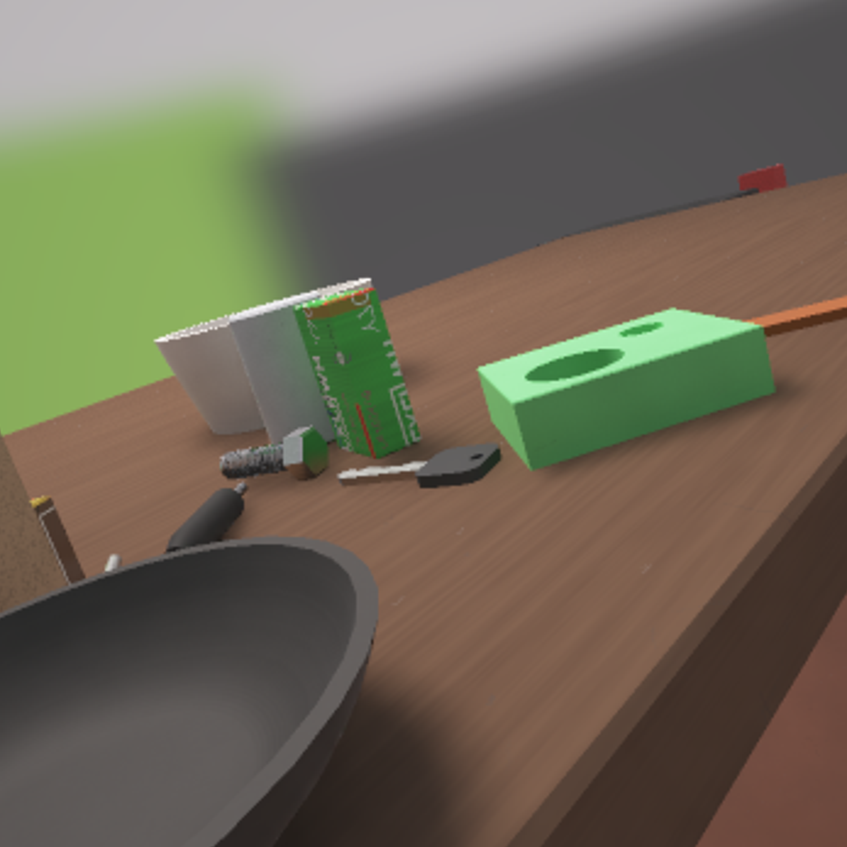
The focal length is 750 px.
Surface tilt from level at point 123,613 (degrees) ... 54 deg
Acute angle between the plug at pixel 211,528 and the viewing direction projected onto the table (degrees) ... 10 deg
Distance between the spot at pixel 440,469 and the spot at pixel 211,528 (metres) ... 0.06 m
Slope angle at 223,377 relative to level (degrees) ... 78 deg
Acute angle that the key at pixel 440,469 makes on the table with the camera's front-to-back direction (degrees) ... 57 deg
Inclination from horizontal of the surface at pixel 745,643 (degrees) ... 90 deg
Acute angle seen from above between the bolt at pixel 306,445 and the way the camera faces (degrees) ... 62 deg
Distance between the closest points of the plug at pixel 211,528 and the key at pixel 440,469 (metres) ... 0.03 m
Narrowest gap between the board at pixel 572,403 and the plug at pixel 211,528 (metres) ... 0.08 m
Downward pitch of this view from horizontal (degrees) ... 14 deg
